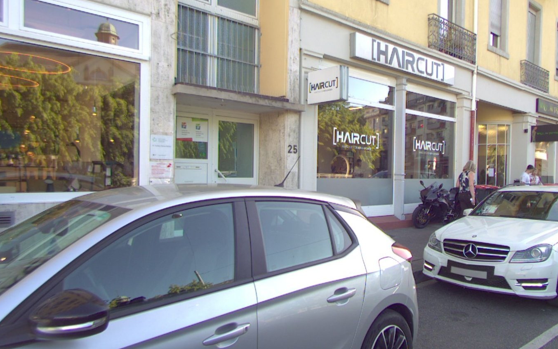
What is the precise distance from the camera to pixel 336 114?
51.5 ft

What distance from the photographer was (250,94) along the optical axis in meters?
6.97

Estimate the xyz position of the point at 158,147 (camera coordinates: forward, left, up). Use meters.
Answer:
(6.29, 1.80, 0.39)

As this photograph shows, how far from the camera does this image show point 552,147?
1701 cm

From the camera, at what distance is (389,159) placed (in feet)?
33.4

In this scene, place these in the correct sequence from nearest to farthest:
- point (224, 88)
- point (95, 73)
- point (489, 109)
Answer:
point (224, 88) < point (95, 73) < point (489, 109)

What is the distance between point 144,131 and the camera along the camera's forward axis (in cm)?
618

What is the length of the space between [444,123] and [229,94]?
763 cm

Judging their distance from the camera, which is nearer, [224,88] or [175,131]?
[224,88]

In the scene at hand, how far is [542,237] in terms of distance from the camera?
4609 mm

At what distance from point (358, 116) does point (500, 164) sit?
6.38 meters

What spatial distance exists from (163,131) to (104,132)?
268 centimetres

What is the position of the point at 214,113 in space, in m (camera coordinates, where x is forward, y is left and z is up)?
(7.77, 1.20, 1.10)

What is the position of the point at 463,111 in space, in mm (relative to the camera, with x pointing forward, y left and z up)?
(11690, -5431, 1790)

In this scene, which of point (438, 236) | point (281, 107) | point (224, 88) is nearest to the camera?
point (438, 236)

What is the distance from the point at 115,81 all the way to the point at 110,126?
2.66 ft

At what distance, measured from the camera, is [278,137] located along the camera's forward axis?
25.9 ft

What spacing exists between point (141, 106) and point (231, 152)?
3314 millimetres

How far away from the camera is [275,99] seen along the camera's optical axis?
7.28m

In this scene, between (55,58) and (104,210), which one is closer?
(104,210)

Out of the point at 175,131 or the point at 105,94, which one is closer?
the point at 175,131

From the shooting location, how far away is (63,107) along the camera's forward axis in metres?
11.6

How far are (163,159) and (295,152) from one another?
2569 mm
